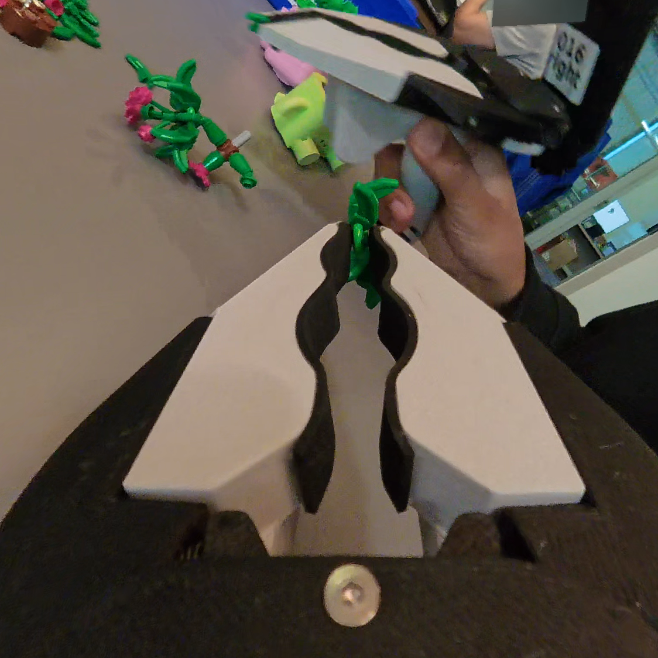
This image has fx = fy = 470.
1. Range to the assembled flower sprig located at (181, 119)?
approximately 192 mm
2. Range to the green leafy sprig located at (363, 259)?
approximately 125 mm
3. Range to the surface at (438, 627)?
approximately 51 mm
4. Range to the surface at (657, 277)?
approximately 2751 mm
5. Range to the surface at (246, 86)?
approximately 314 mm
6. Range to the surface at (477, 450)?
approximately 71 mm
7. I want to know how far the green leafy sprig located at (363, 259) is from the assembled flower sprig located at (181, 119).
approximately 120 mm
